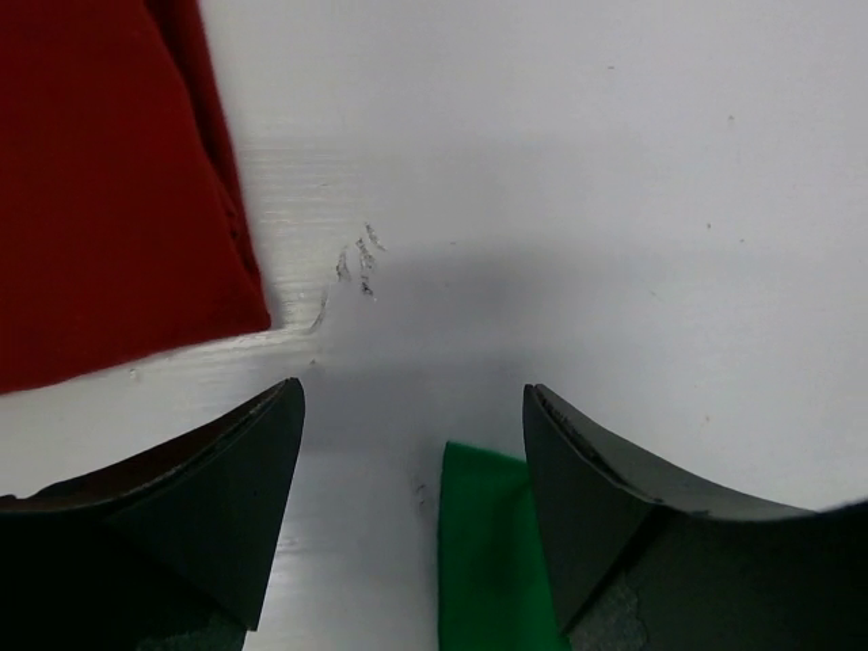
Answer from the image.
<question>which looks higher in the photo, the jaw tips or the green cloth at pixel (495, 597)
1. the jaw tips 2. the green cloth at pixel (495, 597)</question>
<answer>1.</answer>
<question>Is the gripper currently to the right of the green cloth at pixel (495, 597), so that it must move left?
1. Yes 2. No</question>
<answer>2.</answer>
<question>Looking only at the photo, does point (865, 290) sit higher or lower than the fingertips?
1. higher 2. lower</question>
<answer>1.</answer>
